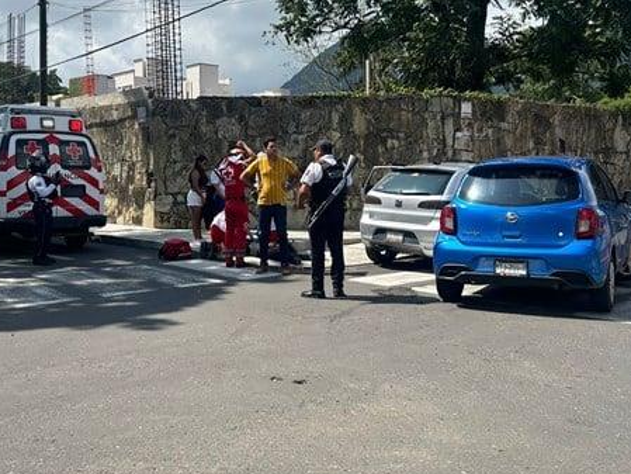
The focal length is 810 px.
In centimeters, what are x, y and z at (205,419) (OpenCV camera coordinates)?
(-68, 113, 508)

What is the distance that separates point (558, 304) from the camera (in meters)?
9.16

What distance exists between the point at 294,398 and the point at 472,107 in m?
15.9

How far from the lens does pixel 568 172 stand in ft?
28.3

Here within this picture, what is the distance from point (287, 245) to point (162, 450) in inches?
290

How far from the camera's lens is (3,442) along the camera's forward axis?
4672 millimetres

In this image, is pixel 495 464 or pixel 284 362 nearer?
pixel 495 464

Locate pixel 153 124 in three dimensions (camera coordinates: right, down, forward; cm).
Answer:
(-358, -249, 1762)

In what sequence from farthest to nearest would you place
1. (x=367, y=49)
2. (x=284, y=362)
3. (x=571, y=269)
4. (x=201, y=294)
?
(x=367, y=49), (x=201, y=294), (x=571, y=269), (x=284, y=362)

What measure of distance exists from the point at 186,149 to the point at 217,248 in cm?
525

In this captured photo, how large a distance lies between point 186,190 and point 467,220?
1015 centimetres

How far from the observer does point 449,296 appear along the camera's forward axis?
9.32 m

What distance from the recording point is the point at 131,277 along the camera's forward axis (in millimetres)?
11165

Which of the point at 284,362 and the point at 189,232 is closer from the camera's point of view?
the point at 284,362

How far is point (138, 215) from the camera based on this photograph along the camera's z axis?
18.5 m

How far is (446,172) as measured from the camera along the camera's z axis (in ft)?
39.5

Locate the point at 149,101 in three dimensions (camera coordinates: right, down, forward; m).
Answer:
(-3.72, -3.03, 17.79)

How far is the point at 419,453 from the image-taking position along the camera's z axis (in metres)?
4.58

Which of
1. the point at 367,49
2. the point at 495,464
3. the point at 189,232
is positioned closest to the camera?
the point at 495,464

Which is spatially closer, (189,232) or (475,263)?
(475,263)

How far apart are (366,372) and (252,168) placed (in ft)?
18.6

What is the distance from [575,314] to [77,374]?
16.9 feet

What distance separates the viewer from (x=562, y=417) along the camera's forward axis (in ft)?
17.3
